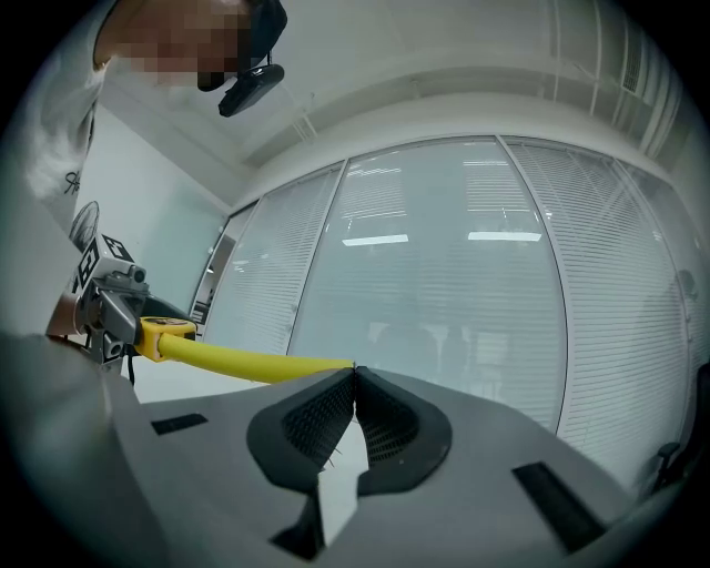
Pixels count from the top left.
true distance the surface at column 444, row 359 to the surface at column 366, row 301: 0.35 m.
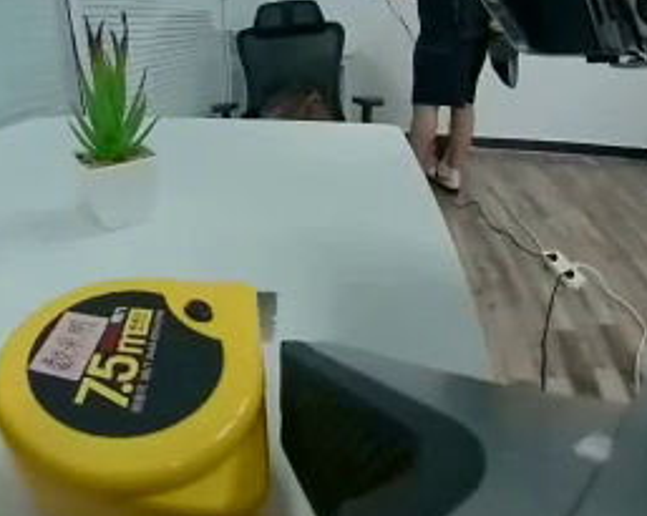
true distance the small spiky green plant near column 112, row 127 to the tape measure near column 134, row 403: 0.18 m.
